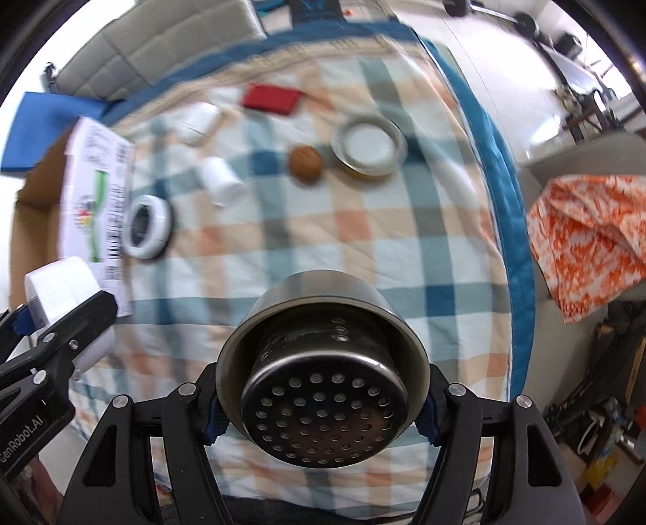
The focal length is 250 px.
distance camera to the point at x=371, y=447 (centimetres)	7.1
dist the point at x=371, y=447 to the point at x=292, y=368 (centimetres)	4.6
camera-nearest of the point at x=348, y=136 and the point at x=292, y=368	point at x=292, y=368
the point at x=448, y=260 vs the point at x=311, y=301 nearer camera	point at x=311, y=301
